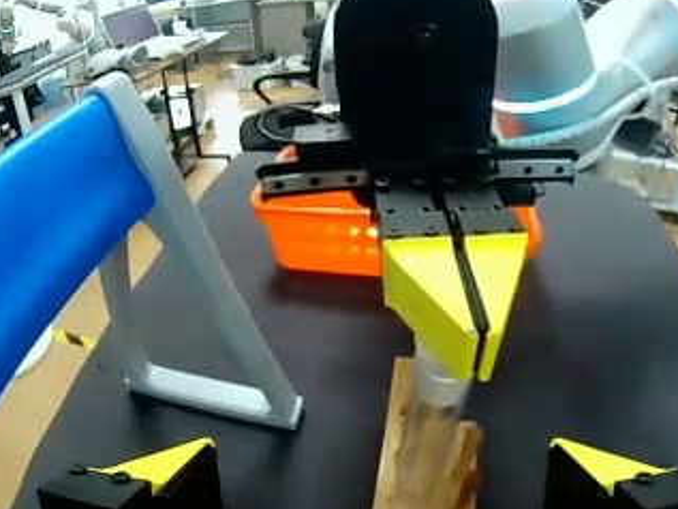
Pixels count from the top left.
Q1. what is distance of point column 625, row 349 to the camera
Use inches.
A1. ~15 inches

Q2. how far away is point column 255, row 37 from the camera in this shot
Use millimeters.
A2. ~3907 millimeters

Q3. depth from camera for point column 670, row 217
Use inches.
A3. ~76 inches

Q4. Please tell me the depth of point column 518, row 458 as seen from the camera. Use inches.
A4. ~12 inches

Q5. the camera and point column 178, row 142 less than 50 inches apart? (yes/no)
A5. no

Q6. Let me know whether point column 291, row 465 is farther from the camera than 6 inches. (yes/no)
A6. yes

